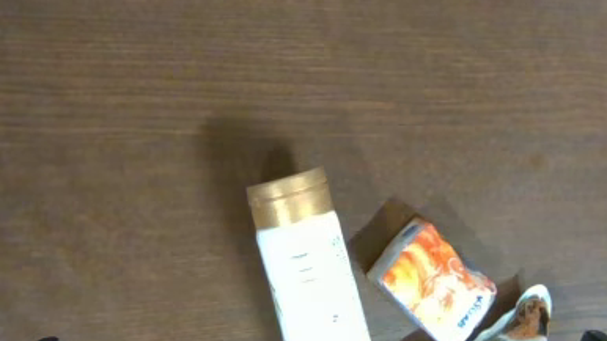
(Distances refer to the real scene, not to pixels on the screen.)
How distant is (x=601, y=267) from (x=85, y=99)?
0.380 m

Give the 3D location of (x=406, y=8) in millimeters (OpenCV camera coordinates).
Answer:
(70, -110, 346)

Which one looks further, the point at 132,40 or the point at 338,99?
the point at 338,99

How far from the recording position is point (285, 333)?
300mm

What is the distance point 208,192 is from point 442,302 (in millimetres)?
163

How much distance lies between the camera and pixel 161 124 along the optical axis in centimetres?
31.6

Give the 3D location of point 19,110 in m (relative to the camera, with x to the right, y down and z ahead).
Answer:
(-0.163, -0.034, 0.301)

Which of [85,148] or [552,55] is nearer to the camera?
[85,148]

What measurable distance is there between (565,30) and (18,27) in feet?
1.195

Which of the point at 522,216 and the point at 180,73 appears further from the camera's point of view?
the point at 522,216

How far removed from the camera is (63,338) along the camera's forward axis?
30.6 centimetres

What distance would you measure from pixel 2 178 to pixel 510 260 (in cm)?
33.4

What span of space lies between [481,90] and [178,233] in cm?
22.8

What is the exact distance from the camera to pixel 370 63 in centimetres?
34.1

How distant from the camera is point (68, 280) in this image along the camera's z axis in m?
0.306

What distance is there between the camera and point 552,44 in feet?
1.205

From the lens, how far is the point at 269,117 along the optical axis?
0.329m

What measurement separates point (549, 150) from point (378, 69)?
0.469 feet

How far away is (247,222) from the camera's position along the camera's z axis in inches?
12.82

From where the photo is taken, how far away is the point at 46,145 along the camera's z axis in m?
0.304

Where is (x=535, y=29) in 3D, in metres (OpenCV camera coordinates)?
(0.169, -0.103, 0.364)
